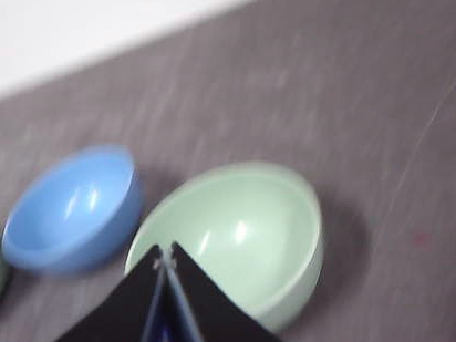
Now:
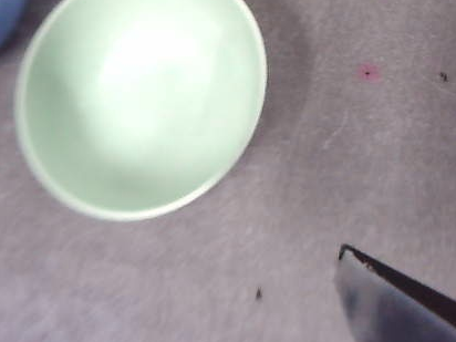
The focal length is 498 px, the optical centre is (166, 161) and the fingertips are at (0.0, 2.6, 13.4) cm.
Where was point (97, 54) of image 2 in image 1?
[191, 243]
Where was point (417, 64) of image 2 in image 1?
out of view
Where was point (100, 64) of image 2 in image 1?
[195, 246]
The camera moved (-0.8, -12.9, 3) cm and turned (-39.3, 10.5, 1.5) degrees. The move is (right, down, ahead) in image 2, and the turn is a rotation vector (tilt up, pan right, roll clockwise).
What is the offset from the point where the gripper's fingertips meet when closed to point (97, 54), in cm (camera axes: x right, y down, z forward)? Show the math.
Match in image 1: (191, 243)
Lens distortion: small
Corrected for the turn = (191, 243) rotated by (39.3, -10.5, -1.5) degrees = (90, -127)
Disparity in y = -127 − 54 = -181 px
Pixels from centre = -127 − 161 = -288 px
Depth = (focal length × move down − pixels from centre × move ahead) / disparity = (498 × (-12.9) − (-288) × 3) / (-181) = (-6424.2 − (-864)) / (-181) = -5560.2 / (-181) = 30.7 cm
Right of the camera = (x − centre x) × depth / focal length = (97 − 166) × 30.7 / 498 = -4.3 cm
Down from the camera = (y − centre y) × depth / focal length = (54 − 161) × 30.7 / 498 = -6.6 cm
From the fingertips = (right, down, depth) − fingertips = (-4.3, -6.6, 30.7) − (0.0, 2.6, 13.4) = (-4.3, -9.2, 17.3) cm
Between the fingers? no
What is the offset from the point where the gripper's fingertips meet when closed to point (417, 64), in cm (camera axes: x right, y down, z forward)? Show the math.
Match in image 1: out of view, so can't triangulate
Estimated depth ≈ 26.5 cm
Right of the camera = (x − centre x) × depth / focal length = (417 − 166) × 26.5 / 498 = 13.4 cm
Down from the camera = (y − centre y) × depth / focal length = (64 − 161) × 26.5 / 498 = -5.2 cm
From the fingertips = (right, down, depth) − fingertips = (13.4, -5.2, 26.5) − (0.0, 2.6, 13.4) = (13.4, -7.8, 13.1) cm
Between the fingers? no
